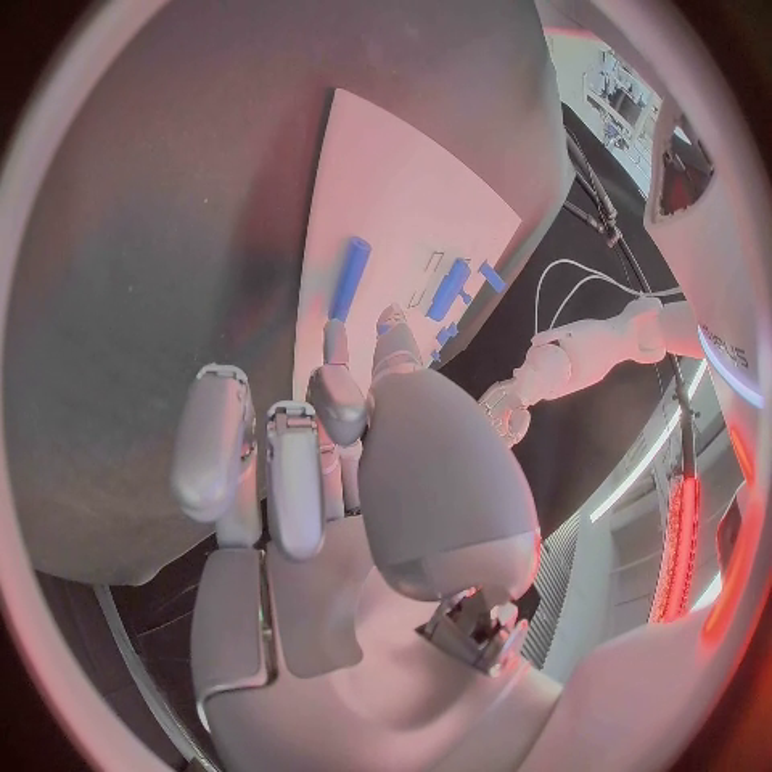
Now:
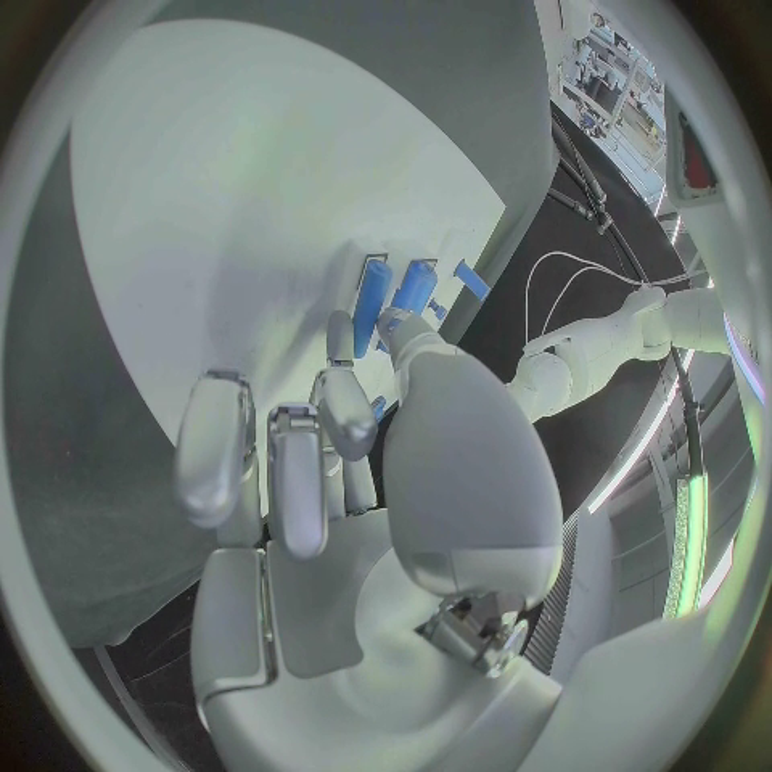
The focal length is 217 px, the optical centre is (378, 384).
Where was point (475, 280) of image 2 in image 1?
[495, 278]
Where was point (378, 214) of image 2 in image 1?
[440, 227]
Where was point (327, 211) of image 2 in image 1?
[418, 223]
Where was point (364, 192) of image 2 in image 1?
[436, 214]
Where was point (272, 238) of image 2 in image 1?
[392, 233]
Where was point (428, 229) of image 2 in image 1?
[465, 237]
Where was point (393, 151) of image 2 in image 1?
[453, 192]
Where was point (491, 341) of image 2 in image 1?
[504, 336]
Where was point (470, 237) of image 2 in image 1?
[492, 243]
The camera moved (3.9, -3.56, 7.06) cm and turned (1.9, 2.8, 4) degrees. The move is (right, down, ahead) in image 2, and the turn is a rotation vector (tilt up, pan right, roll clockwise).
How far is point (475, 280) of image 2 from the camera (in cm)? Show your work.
Same point in image 1: (495, 278)
Lens distortion: too large to triangulate
Estimated depth ≈ 21.6 cm
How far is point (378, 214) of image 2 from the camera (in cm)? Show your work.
Same point in image 1: (440, 227)
Lens distortion: too large to triangulate
Estimated depth ≈ 10.5 cm
